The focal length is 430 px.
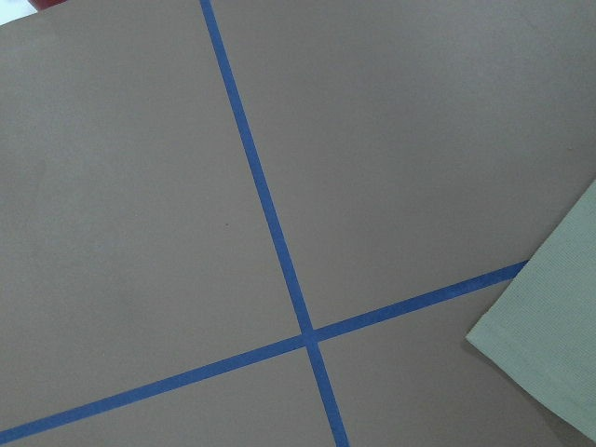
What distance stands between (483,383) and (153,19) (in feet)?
1.461

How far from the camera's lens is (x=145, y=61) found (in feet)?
1.380

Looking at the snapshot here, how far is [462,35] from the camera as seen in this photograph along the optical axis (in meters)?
0.394

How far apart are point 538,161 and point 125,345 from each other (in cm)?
37.9

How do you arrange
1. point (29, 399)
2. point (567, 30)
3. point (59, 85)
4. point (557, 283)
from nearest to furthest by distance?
point (557, 283)
point (29, 399)
point (567, 30)
point (59, 85)

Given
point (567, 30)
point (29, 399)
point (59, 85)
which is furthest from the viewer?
point (59, 85)

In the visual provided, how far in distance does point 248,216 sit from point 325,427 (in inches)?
7.13

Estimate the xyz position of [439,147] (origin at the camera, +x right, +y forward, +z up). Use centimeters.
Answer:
(12.1, 37.3, 6.8)

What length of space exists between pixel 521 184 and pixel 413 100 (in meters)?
0.116

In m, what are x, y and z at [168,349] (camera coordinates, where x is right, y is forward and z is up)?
(-0.108, 0.358, -0.102)

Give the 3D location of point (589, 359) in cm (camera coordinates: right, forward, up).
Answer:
(21.9, 32.4, -10.1)

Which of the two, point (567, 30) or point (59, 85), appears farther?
point (59, 85)

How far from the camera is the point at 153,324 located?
364 millimetres

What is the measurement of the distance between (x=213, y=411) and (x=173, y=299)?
0.315 feet

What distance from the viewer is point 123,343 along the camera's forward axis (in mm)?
363

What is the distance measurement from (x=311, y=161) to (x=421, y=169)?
95 millimetres

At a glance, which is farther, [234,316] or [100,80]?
[100,80]

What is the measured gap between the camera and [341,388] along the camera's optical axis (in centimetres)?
33.9

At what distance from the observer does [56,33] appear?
0.439 metres

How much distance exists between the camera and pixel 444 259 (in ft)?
1.156

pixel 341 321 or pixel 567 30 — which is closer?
pixel 341 321

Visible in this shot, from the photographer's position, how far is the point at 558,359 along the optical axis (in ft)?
1.071

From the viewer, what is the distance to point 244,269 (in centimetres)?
36.7
